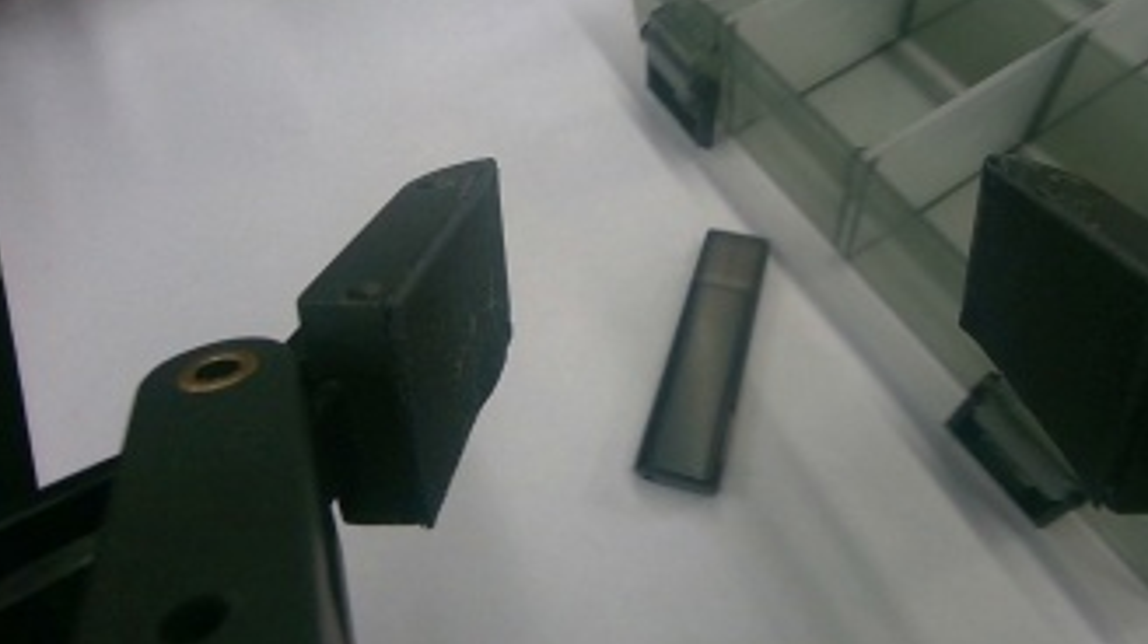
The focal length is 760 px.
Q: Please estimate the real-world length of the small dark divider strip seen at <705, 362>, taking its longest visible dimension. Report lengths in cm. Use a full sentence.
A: The length of the small dark divider strip seen at <705, 362> is about 6.0 cm.
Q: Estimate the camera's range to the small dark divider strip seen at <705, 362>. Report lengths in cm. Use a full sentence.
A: The small dark divider strip seen at <705, 362> has a depth from the camera of 16.7 cm.
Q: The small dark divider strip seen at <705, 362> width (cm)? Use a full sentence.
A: The small dark divider strip seen at <705, 362> is approximately 1.6 cm in width.
